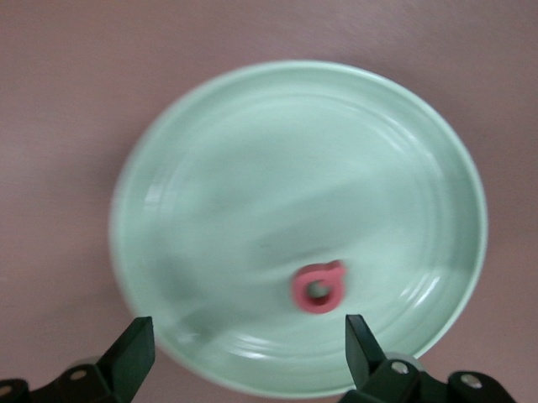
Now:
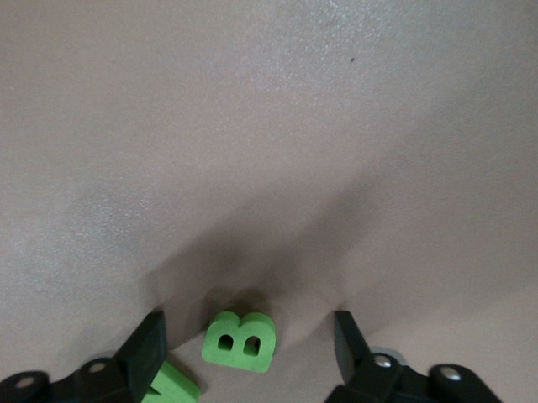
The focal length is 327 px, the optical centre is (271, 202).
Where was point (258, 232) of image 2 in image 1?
out of view
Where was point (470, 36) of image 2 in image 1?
[76, 314]
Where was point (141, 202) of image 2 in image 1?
out of view
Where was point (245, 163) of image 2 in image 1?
out of view
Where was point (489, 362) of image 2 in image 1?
out of view
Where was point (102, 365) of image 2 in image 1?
on the gripper
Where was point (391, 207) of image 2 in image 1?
[27, 378]
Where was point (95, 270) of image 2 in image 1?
out of view
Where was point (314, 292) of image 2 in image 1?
out of view
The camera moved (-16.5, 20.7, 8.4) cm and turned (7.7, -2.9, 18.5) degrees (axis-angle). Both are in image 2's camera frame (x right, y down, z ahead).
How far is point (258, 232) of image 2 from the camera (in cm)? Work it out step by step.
In image 1: out of view, so can't triangulate
Estimated depth ≈ 14.1 cm
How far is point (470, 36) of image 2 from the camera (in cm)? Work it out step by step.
In image 1: (76, 314)
Lens distortion: small
With the camera's turn undone = (76, 314) rotated by (-7.7, 2.9, -18.5) degrees = (139, 419)
Shift in y = 419 - 36 = 383 px
Pixels from centre = 419 - 202 = 217 px
Depth = (focal length * move down - pixels from centre * move ahead) / shift = (327 * 20.7 - 217 * 8.4) / 383 = (6768.9 - 1822.8) / 383 = 4946.1 / 383 = 12.9 cm
